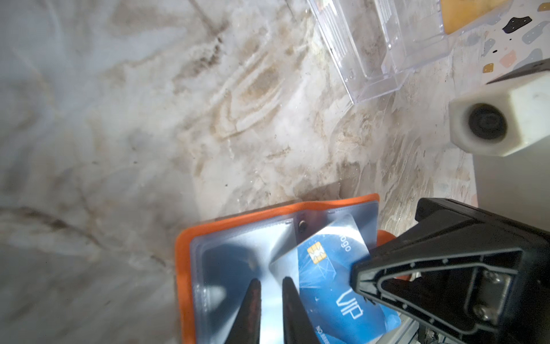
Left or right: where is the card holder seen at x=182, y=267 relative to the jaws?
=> left
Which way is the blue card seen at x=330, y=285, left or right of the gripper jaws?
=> right
